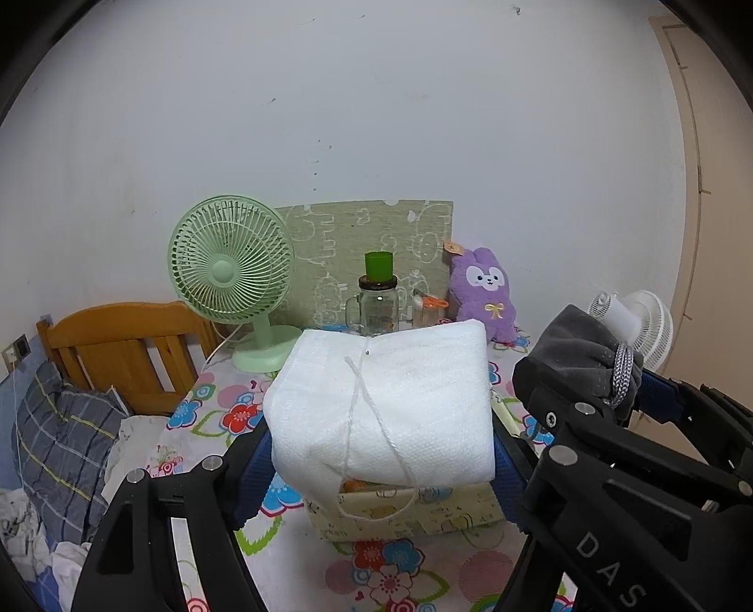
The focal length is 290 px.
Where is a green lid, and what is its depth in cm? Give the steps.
Position in the image: (377, 260)
Endpoints: (378, 251), (378, 282)
Size in pixels = 282 - 251 = 31 px
Real size ≈ 5.5 cm
Depth = focal length × real size / size in pixels = 290 × 5.5 / 31 = 51.5 cm
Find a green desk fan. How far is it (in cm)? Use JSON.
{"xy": [231, 258], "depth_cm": 37.0}
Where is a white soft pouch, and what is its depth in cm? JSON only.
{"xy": [396, 406], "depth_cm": 9.2}
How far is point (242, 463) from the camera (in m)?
0.071
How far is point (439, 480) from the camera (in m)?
0.084
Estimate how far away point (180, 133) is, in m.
0.428
